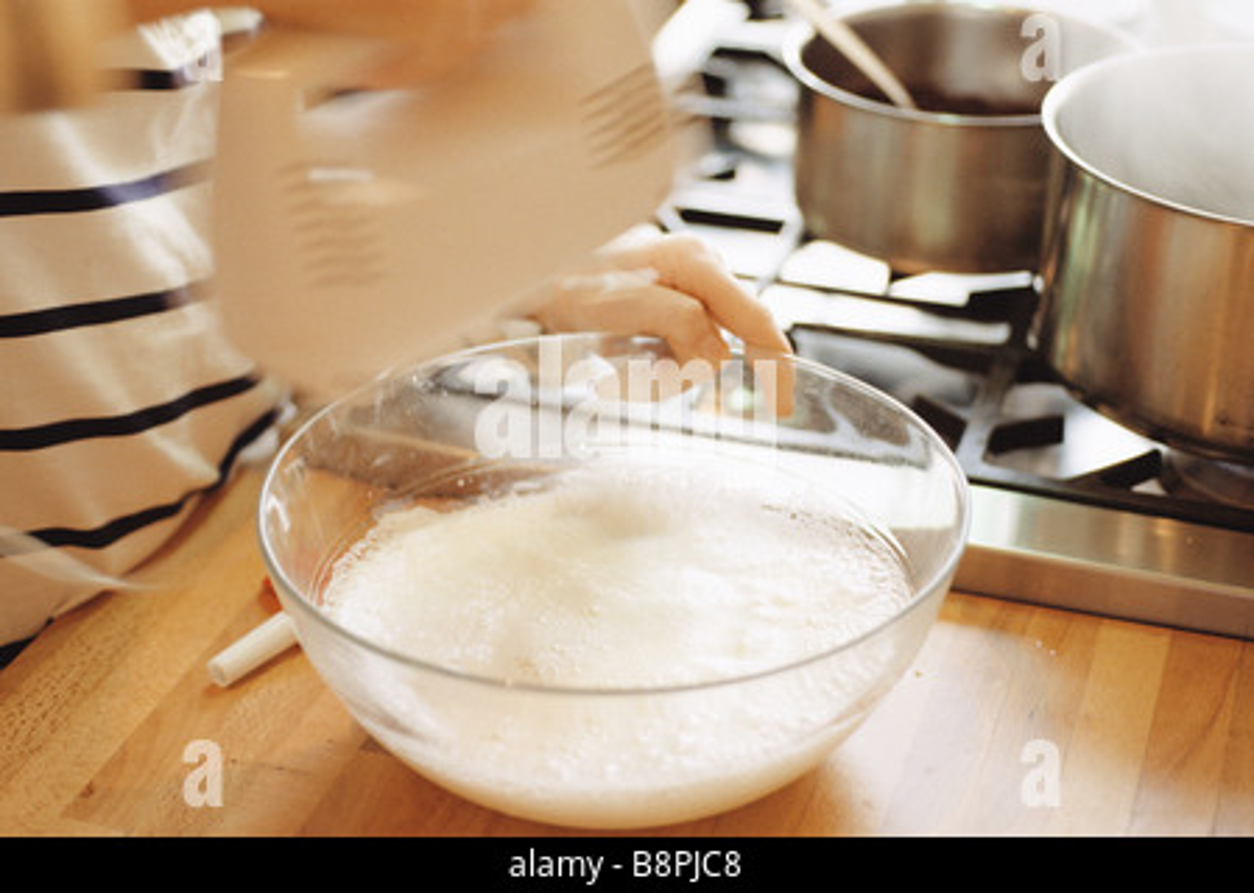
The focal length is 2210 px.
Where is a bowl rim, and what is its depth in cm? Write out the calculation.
Position in the image: (484, 679)
Opposite edges: (261, 539), (970, 523)
Apparent size = sqrt((970 - 261)**2 + (539 - 523)**2) = 709 px
Real size ~ 24.8 cm
Depth = focal length * real size / apparent size = 2210 * 24.8 / 709 = 77.3 cm
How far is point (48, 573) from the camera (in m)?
0.94
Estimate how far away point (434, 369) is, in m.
0.93
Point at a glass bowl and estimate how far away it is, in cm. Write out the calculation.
Position in the image: (613, 570)
Opposite edges: (272, 570), (953, 570)
Apparent size = 953 - 272 = 681 px
Real size ~ 26.2 cm
Depth = focal length * real size / apparent size = 2210 * 26.2 / 681 = 85.0 cm
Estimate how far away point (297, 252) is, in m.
0.70
